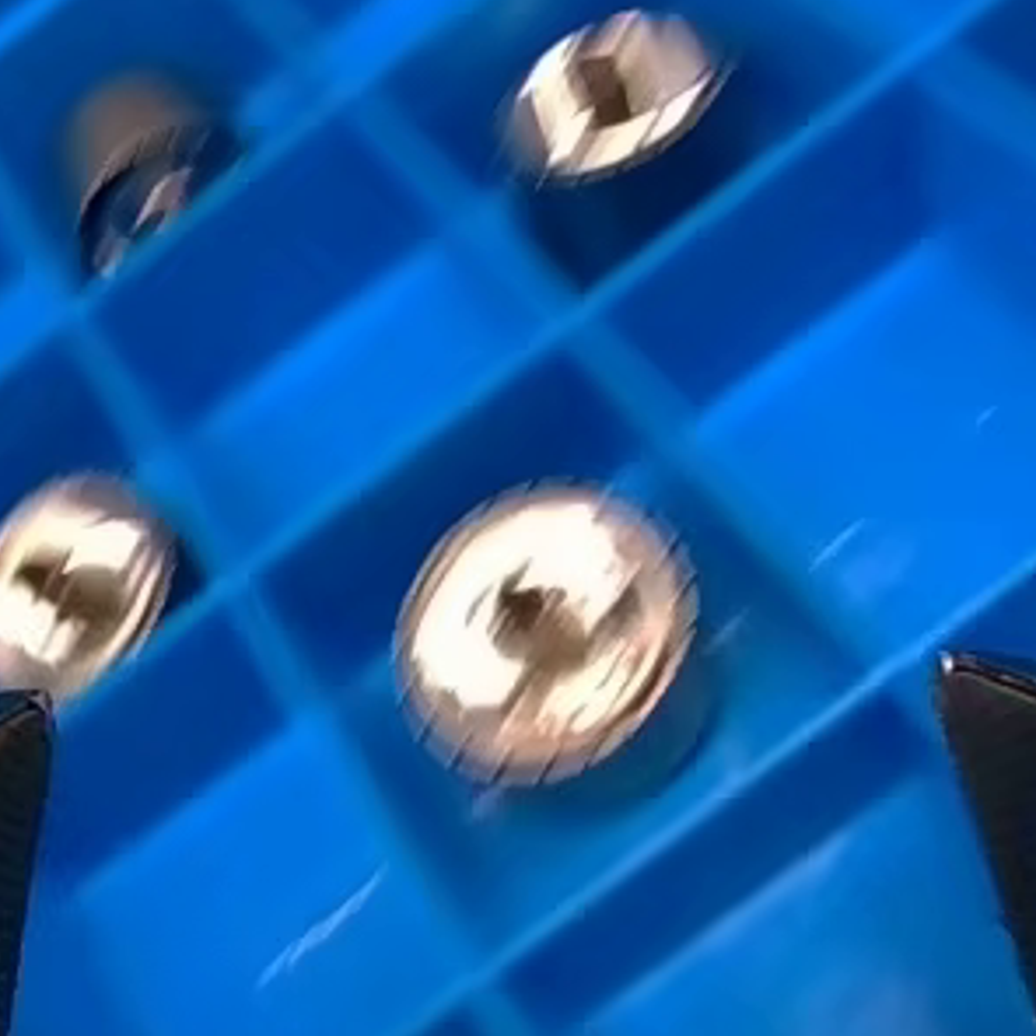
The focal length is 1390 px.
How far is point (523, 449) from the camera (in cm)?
18.2
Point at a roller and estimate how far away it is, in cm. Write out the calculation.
Pixel: (547, 631)
Opposite edges: (432, 743), (653, 522)
Apparent size = sqrt((653 - 432)^2 + (743 - 522)^2) = 313 px
Real size ≈ 3.7 cm
Depth = focal length * real size / apparent size = 1390 * 3.7 / 313 = 16.4 cm
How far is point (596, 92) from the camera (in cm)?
19.2
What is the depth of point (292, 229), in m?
0.212
